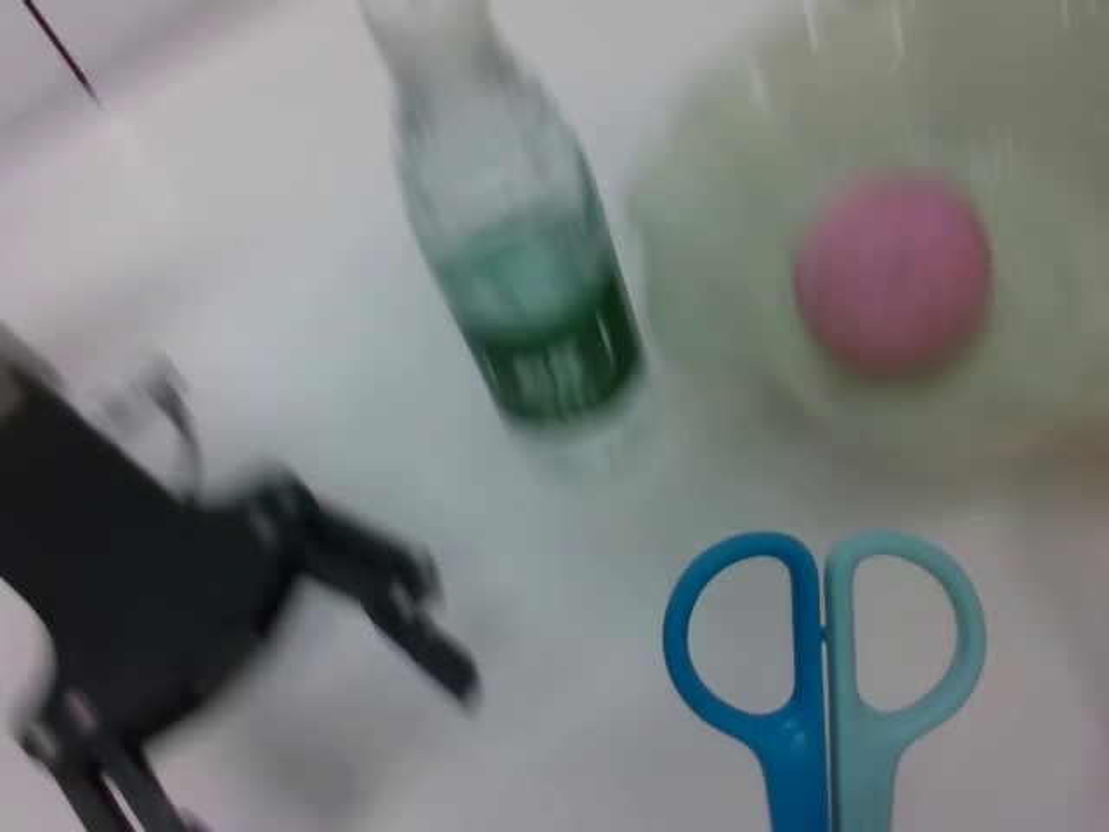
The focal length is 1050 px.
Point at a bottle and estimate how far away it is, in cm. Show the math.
Location: (529, 295)
Edges: (413, 227), (590, 173)
Size in pixels = sqrt((590 - 413)**2 + (227 - 173)**2) = 185 px
Physical size ~ 5.6 cm
Depth = focal length * physical size / size in pixels = 1050 * 5.6 / 185 = 31.8 cm
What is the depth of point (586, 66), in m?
0.516
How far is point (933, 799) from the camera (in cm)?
28.8
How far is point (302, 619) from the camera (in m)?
0.376
